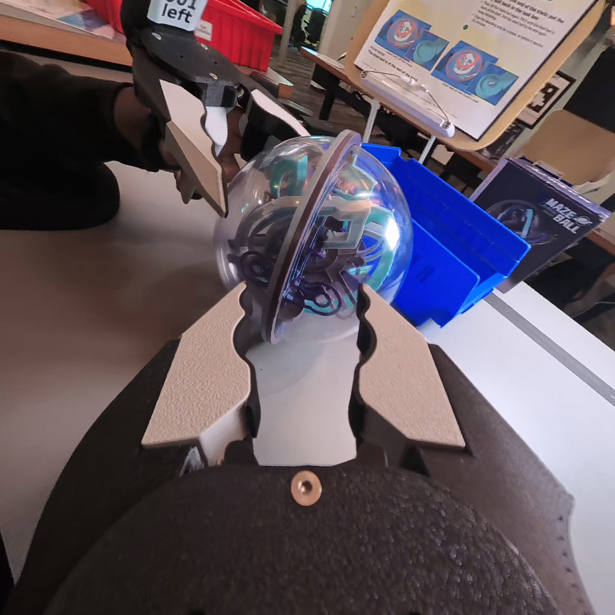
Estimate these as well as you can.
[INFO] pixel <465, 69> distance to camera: 429 mm.
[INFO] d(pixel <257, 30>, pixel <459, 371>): 965 mm.
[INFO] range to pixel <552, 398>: 341 mm.
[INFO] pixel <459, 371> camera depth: 80 mm.
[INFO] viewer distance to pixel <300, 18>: 4476 mm.
